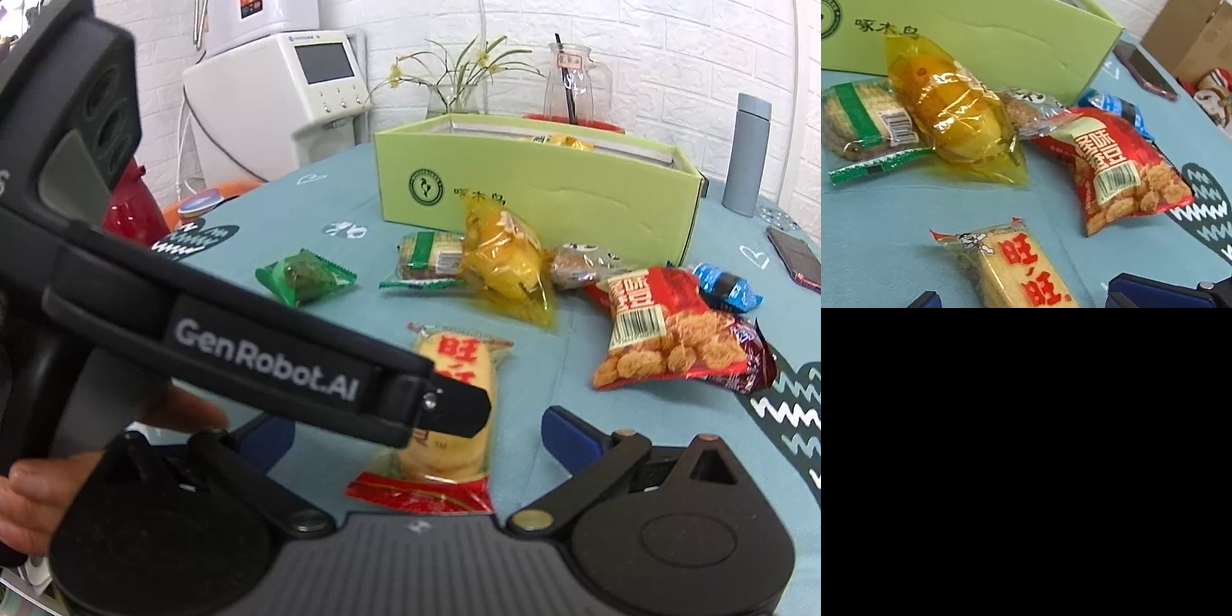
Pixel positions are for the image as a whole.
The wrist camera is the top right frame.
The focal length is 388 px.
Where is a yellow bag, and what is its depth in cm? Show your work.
Pixel: (950, 114)
Edges: (927, 142), (979, 82)
Size in the image = √((979 − 927)² + (142 − 82)²) = 79 px
Real size ≈ 4.5 cm
Depth = focal length × real size ÷ size in the image = 388 × 4.5 ÷ 79 = 22.1 cm
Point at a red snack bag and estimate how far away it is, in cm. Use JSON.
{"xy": [1116, 169], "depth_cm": 23.5}
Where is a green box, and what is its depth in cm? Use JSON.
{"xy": [926, 24], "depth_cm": 23.6}
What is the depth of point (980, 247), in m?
0.167
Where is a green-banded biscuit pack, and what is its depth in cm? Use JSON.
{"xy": [862, 117], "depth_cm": 19.2}
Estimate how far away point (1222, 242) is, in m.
0.320
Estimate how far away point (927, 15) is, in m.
0.231
